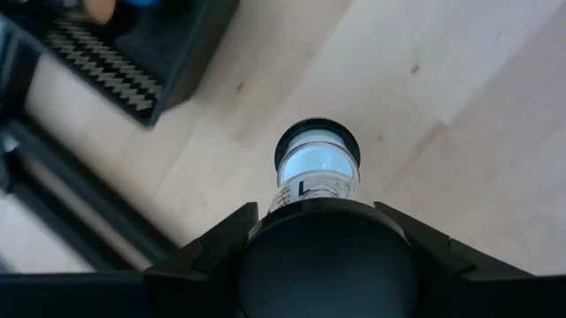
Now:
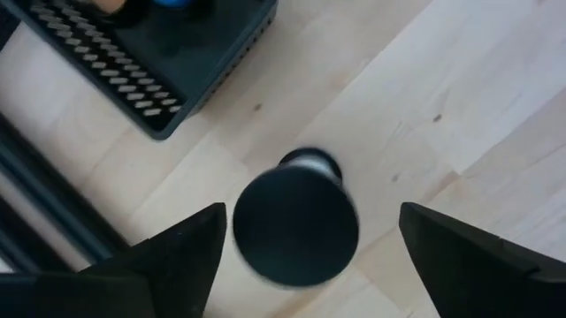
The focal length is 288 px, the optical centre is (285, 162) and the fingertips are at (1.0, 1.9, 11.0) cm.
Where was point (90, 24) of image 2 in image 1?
[92, 36]
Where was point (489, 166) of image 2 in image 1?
[478, 111]
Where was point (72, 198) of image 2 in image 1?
[105, 188]
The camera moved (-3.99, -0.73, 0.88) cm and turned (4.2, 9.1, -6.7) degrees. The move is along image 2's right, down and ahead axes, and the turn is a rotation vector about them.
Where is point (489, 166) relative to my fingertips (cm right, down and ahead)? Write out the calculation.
Same point in image 1: (478, 111)
Lens distortion: small
Corrected for the turn = (478, 111) rotated by (-4.2, -9.1, 6.7) degrees = (420, 154)
Disparity in x = 420 - 489 = -69 px
Pixels from centre = 420 - 285 = 135 px
Depth = (focal length * move right - pixels from centre * move ahead) / disparity = (288 * (-3.99) - 135 * 0.88) / (-69) = (-1149.12 - 118.8) / (-69) = -1267.92 / (-69) = 18.4 cm
Right of the camera ~ 13.3 cm
Down from the camera ~ 0.3 cm
Offset = (right, down, depth) - fingertips = (13.3, 0.3, 18.4) - (1.0, 1.9, 11.0) = (12.3, -1.6, 7.4) cm
Would the fingertips close on that exact spot? no
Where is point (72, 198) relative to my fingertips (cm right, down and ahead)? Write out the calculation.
Same point in image 1: (105, 188)
Lens distortion: small
Corrected for the turn = (105, 188) rotated by (-4.2, -9.1, 6.7) degrees = (29, 187)
Disparity in x = 29 - 72 = -43 px
Pixels from centre = 29 - 285 = -256 px
Depth = (focal length * move right - pixels from centre * move ahead) / disparity = (288 * (-3.99) - (-256) * 0.88) / (-43) = (-1149.12 - (-225.28)) / (-43) = -923.84 / (-43) = 21.5 cm
Right of the camera ~ -16.1 cm
Down from the camera ~ 2.7 cm
Offset = (right, down, depth) - fingertips = (-16.1, 2.7, 21.5) - (1.0, 1.9, 11.0) = (-17.1, 0.8, 10.5) cm
Would the fingertips close on that exact spot? no
